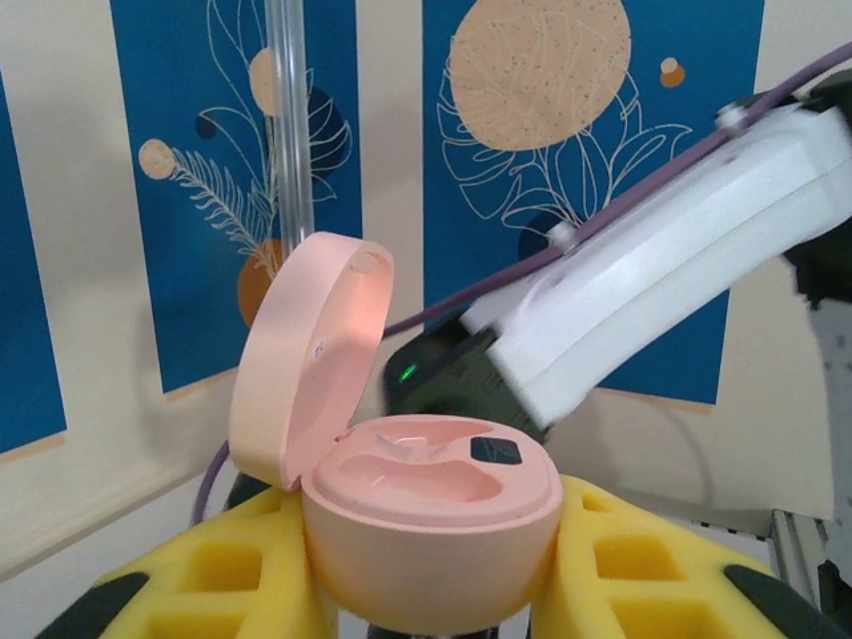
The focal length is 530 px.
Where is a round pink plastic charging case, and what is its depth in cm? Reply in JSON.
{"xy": [430, 539], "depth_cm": 6.1}
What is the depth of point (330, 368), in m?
0.103
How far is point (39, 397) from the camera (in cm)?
57.2
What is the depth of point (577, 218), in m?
0.693
